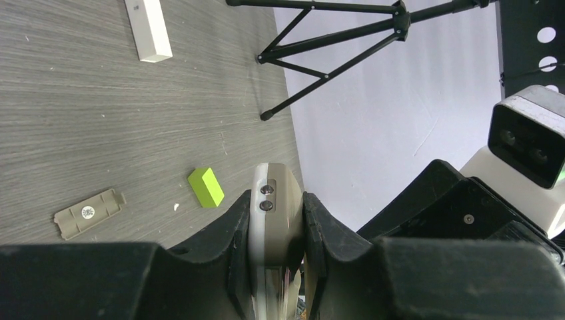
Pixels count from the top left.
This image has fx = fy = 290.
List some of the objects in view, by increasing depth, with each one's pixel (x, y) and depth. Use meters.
- gray plastic part: [72, 221], 0.236 m
- white rectangular block: [147, 22], 0.316 m
- green block: [203, 181], 0.369 m
- black tripod: [400, 22], 0.494 m

